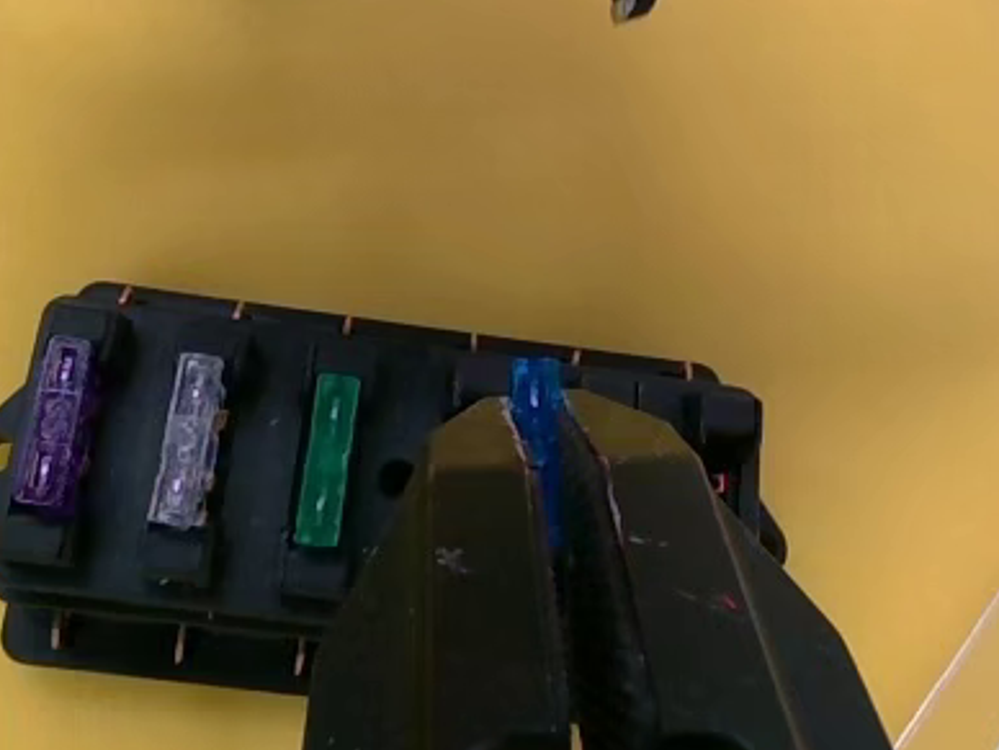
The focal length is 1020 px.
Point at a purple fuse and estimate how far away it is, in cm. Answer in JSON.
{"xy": [55, 431], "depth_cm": 12.4}
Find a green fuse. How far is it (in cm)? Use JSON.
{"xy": [320, 460], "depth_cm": 12.7}
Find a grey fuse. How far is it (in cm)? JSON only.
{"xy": [186, 442], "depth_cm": 12.6}
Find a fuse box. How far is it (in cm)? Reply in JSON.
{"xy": [137, 560], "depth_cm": 12.5}
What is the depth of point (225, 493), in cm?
12.8
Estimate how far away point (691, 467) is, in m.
0.077
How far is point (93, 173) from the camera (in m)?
0.162
